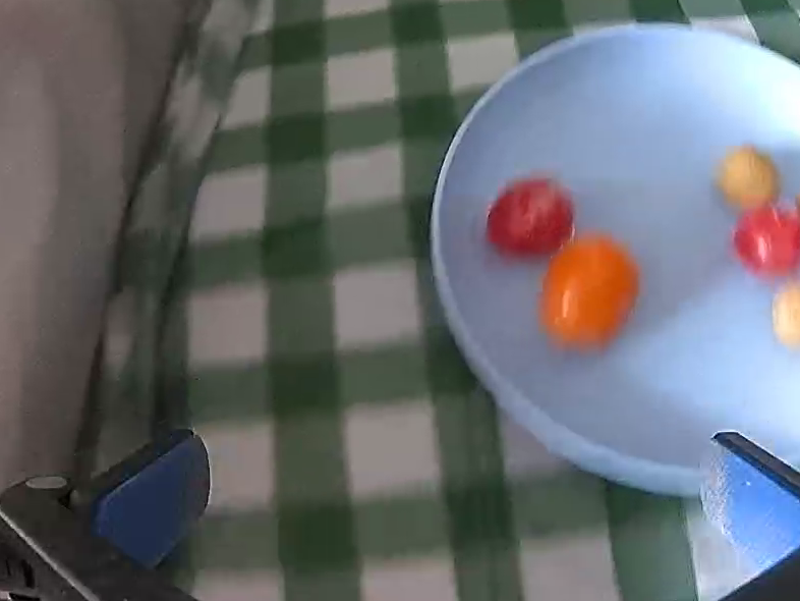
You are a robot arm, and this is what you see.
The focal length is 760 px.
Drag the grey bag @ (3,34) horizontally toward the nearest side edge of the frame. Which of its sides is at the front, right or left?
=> left
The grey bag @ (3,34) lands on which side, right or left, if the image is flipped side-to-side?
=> right
